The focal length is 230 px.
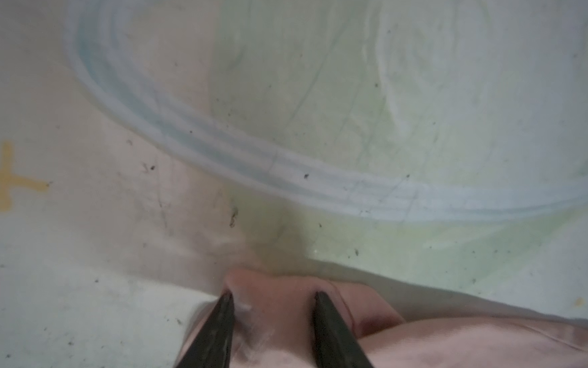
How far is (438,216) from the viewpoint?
114mm

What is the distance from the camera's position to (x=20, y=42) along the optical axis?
0.202ft

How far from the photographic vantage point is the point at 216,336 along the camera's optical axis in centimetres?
6.9

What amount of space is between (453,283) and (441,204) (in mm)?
46

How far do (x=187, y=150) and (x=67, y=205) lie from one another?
4.8 centimetres

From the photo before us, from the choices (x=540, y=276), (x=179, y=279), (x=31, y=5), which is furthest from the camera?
(x=540, y=276)

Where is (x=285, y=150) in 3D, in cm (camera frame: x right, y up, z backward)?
(-0.4, 1.3, -8.9)

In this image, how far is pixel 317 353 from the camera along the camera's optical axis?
0.10 meters

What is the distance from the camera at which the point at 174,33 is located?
0.07m

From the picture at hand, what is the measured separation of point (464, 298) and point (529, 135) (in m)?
0.08

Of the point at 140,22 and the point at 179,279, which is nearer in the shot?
the point at 140,22

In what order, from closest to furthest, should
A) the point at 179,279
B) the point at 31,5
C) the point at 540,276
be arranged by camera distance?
the point at 31,5, the point at 179,279, the point at 540,276

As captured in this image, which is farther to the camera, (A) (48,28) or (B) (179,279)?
(B) (179,279)

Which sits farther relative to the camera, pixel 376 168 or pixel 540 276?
pixel 540 276

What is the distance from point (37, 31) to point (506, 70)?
173 millimetres

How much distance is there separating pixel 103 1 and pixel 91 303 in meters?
0.10

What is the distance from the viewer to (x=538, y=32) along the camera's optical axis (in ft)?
0.33

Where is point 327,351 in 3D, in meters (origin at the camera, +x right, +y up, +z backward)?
(0.011, -0.053, -0.078)

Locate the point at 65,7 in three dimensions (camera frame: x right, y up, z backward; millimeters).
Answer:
(-70, 51, -62)

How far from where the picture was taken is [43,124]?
0.07 meters

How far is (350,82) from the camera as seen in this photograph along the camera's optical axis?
88 mm

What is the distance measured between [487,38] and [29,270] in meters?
0.20

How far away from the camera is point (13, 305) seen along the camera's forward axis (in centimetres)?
8.1
